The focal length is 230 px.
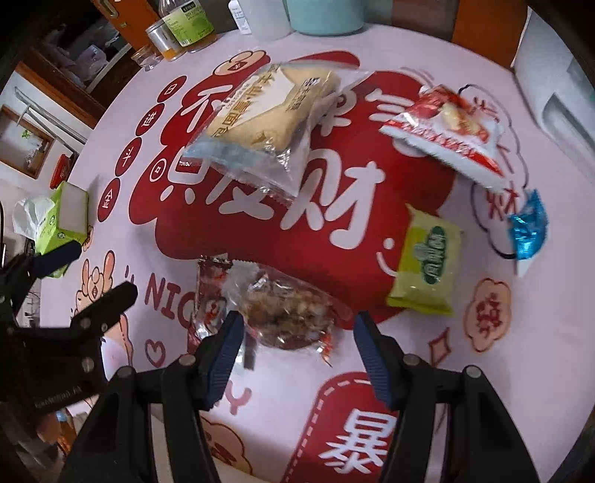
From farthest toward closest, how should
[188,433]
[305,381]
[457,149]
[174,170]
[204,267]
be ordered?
1. [174,170]
2. [204,267]
3. [305,381]
4. [457,149]
5. [188,433]

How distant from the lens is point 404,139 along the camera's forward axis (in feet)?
0.425

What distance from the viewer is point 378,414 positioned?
0.127m

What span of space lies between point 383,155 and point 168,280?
21.1cm

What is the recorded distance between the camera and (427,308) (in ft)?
0.413

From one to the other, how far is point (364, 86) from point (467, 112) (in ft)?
0.367

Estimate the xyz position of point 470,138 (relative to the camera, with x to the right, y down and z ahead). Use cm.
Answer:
(11.2, -7.6, 10.1)

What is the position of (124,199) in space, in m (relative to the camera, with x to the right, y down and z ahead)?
(-0.215, -0.069, 0.214)

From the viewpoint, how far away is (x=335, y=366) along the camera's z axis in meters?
0.141

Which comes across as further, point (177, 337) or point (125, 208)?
point (125, 208)

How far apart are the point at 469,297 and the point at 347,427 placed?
13.1cm

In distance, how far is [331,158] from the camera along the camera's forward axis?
169 millimetres

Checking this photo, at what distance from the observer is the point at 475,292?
0.129 meters

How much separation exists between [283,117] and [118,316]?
0.177 m

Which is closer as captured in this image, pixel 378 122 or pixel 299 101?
pixel 299 101

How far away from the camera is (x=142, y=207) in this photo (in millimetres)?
202

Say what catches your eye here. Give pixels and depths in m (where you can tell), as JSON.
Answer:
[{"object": "clear nut-snack packet", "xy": [286, 308]}, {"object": "bread bag", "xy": [260, 123], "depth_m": 0.155}, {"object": "blue wrapper", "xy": [528, 230]}, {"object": "green packet", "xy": [428, 264], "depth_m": 0.127}, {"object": "red-and-white packet", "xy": [446, 134], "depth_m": 0.111}, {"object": "table", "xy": [521, 353]}]

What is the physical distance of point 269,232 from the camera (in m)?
0.167
